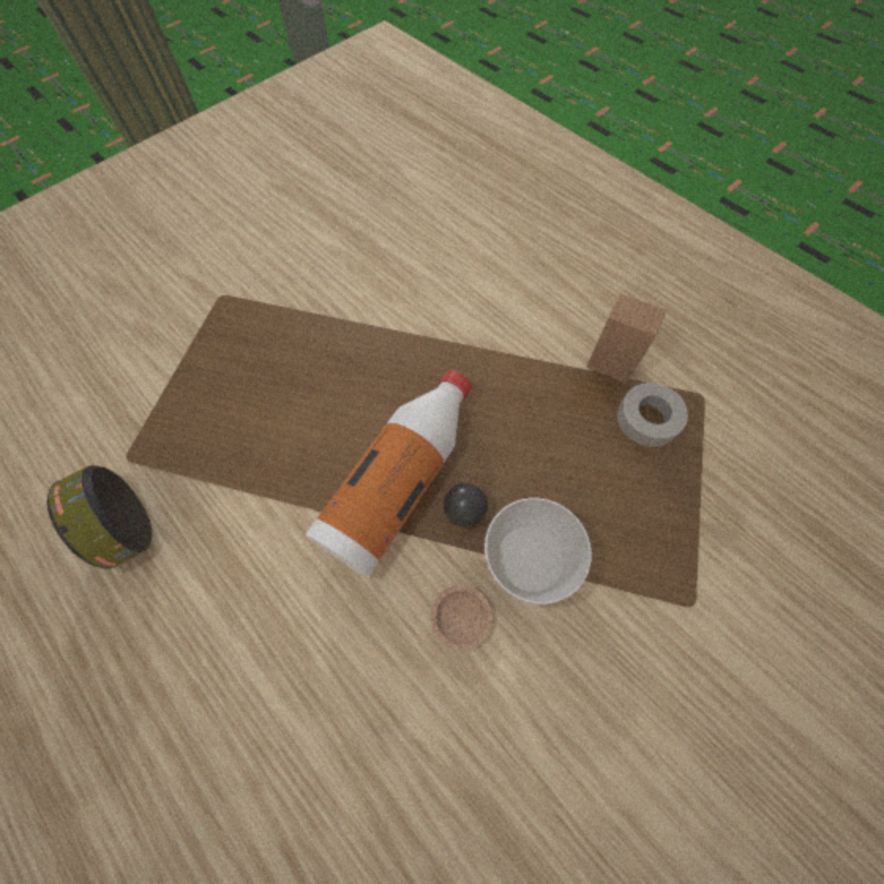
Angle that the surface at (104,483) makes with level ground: 90°
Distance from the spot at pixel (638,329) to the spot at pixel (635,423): 89 mm
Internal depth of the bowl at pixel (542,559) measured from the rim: 38 mm
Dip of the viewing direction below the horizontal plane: 65°
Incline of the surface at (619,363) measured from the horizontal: 90°
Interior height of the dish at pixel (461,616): 8 mm
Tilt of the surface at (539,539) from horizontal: 1°
